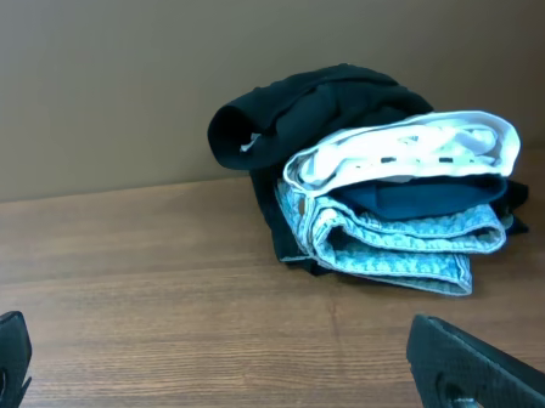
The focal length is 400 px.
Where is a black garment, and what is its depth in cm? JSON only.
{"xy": [337, 97], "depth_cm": 39.3}
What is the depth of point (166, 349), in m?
0.333
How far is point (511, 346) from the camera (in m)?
0.288
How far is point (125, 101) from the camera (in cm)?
57.8
